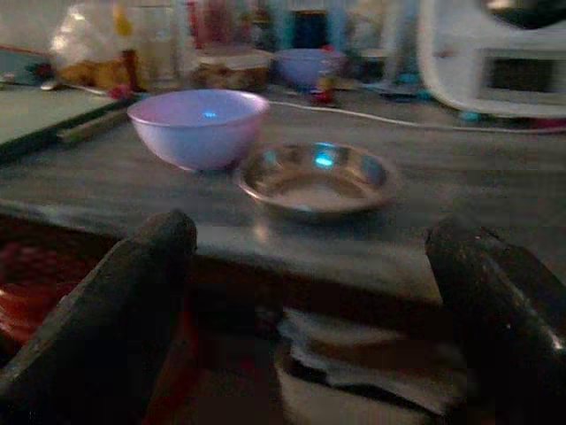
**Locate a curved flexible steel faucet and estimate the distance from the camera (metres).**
There isn't a curved flexible steel faucet in this view.

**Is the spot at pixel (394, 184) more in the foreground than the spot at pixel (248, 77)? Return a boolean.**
True

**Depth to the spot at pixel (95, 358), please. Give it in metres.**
0.056 meters

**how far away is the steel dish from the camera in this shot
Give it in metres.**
0.326 meters

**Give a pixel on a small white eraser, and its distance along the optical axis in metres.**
I don't see the small white eraser anywhere in the frame.

